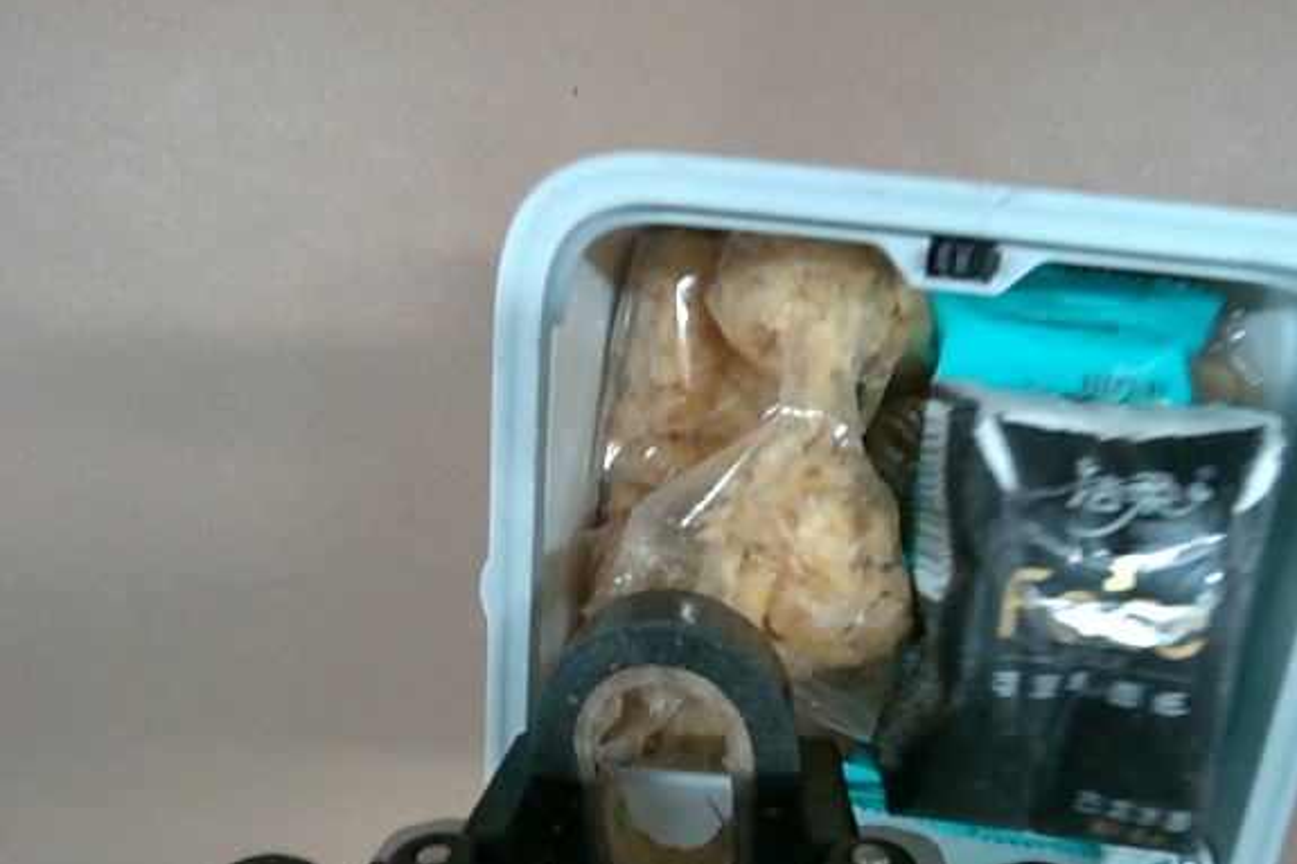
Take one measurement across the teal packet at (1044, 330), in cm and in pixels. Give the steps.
Actual size: about 5.2 cm
Opposite edges: (934, 318), (1201, 347)
Size in pixels = sqrt((1201 - 934)^2 + (347 - 318)^2) = 269 px
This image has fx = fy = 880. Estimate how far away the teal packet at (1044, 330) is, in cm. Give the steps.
Distance = focal length * actual size / size in pixels = 880 * 5.2 / 269 = 17.0 cm
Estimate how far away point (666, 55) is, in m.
0.240
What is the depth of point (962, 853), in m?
0.182
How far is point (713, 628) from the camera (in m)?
0.143
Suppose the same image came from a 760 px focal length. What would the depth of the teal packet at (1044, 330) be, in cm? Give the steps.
Distance = focal length * actual size / size in pixels = 760 * 5.2 / 269 = 14.7 cm
